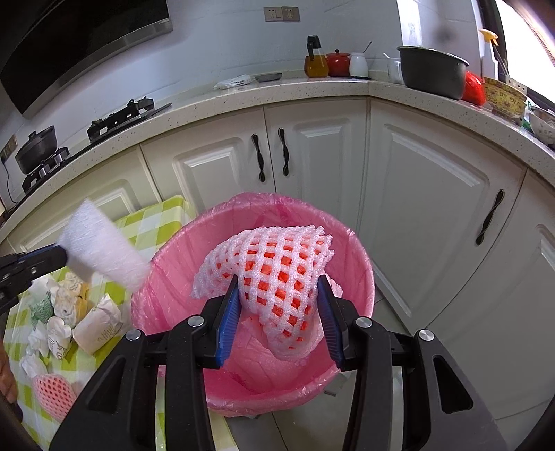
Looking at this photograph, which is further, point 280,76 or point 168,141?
point 280,76

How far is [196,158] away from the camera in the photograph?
0.449 m

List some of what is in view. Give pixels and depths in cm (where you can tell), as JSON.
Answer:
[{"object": "pink bag", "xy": [243, 385]}, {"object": "pink foam net", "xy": [278, 274]}, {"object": "bin", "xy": [361, 264], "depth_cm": 18.5}, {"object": "checked tablecloth", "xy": [156, 222], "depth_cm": 40.1}]

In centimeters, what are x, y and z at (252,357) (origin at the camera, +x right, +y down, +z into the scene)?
(-3.2, 15.2, 22.0)

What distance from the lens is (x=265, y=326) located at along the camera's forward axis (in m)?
0.104

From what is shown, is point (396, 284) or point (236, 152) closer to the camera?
point (236, 152)

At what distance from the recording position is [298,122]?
18.57 inches

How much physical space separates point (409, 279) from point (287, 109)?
0.591 metres

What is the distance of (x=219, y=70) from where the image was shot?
73.7 centimetres

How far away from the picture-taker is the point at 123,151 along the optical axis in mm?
363

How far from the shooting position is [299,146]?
0.513m

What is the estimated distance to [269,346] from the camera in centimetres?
11.2

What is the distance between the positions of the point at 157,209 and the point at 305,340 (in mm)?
461

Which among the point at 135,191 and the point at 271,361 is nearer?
the point at 271,361

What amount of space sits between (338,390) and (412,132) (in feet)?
2.674

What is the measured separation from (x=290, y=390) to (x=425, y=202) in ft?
1.614

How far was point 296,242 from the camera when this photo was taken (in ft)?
0.396

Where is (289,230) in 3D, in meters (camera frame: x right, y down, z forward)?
(0.007, 0.001, 0.131)
